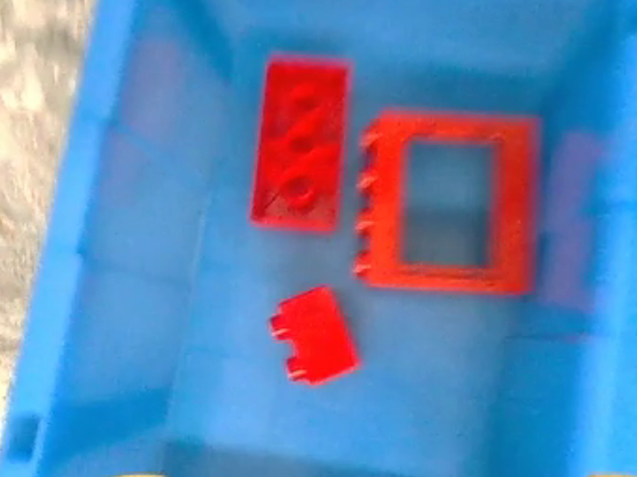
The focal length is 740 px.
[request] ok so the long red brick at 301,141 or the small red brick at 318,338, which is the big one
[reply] long red brick
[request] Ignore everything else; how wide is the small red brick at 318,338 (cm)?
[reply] 2.2
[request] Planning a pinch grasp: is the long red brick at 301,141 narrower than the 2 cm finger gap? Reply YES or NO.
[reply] NO
